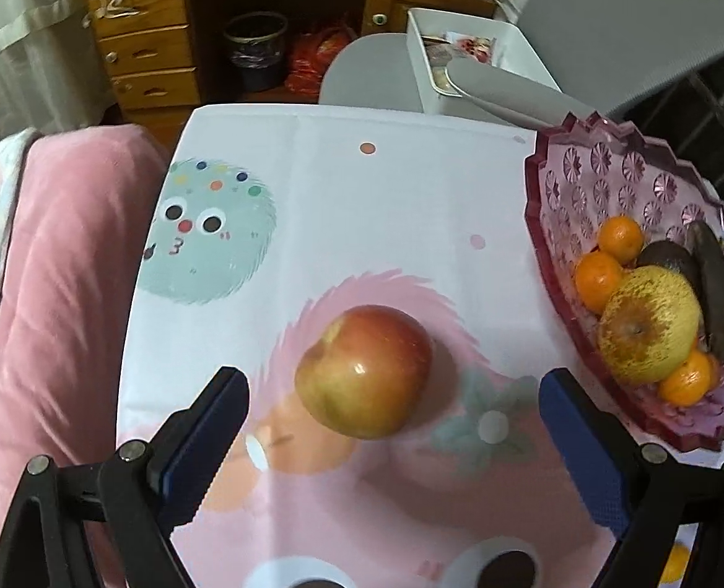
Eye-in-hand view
(1) Estimate the distance from the camera to the spot at pixel (118, 230).
a. 0.796 metres
b. 0.236 metres
c. 0.433 metres
Solution: c
(2) Okay, the spot at pixel (271, 91) versus the spot at pixel (498, 191): which one's closer to the camera?
a. the spot at pixel (271, 91)
b. the spot at pixel (498, 191)
Solution: b
(3) Check which of the spot at pixel (603, 254) and the spot at pixel (642, 363) is farther from the camera.
a. the spot at pixel (642, 363)
b. the spot at pixel (603, 254)
Solution: b
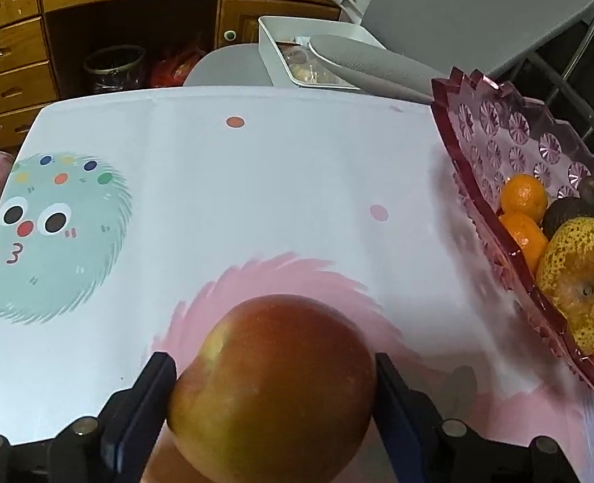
(4) Estimate the distance from the camera to the spot at pixel (189, 302).
a. 0.073 metres
b. 0.310 metres
c. 0.035 metres
d. 0.151 metres
Solution: d
(5) Okay, the spot at pixel (35, 73) versus the spot at pixel (414, 320): which one's closer to the camera?
a. the spot at pixel (414, 320)
b. the spot at pixel (35, 73)
Solution: a
(6) Check which of the spot at pixel (43, 149) and the spot at pixel (153, 384) is farther from the camera.
a. the spot at pixel (43, 149)
b. the spot at pixel (153, 384)
Solution: a
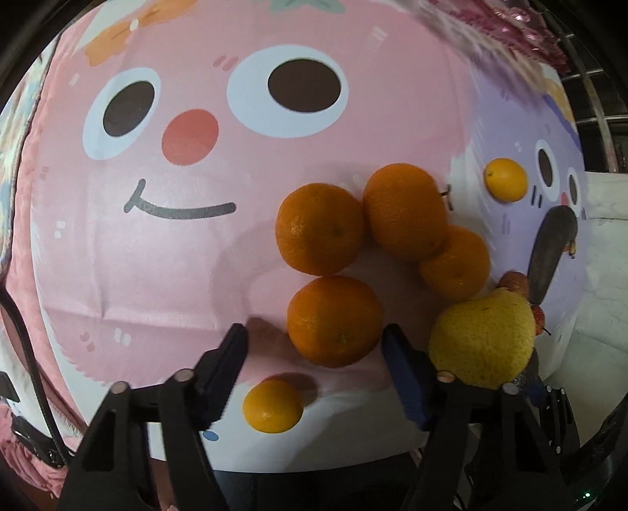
(7) Estimate the distance from the camera to the spot at pixel (148, 200).
a. 0.071 metres
b. 0.108 metres
Solution: b
(8) Okay, the spot at pixel (377, 149) versus the spot at pixel (230, 462): which one's closer to the camera?
a. the spot at pixel (377, 149)
b. the spot at pixel (230, 462)
Solution: a
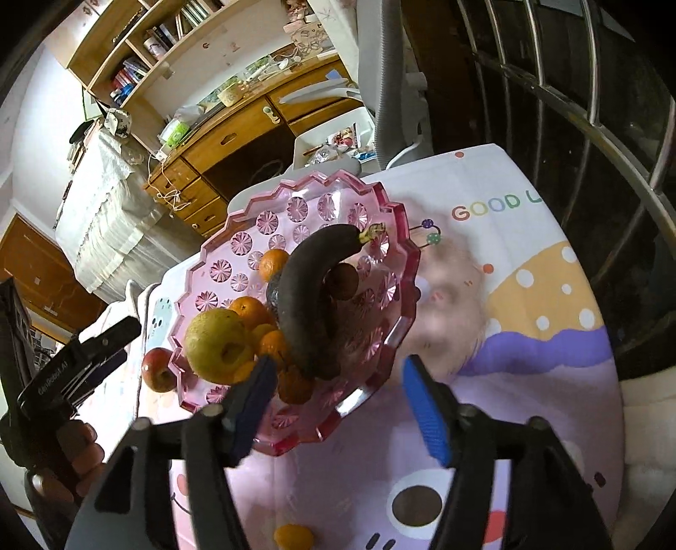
(9) Estimate the distance from the camera to the spot at pixel (364, 233).
a. 0.460 metres
b. 0.213 metres
c. 0.046 metres
d. 0.099 metres
Solution: b
(10) Okay, the spot at pixel (234, 260) versus the spot at pixel (363, 283): which one's closer to the camera?
a. the spot at pixel (234, 260)
b. the spot at pixel (363, 283)
Solution: b
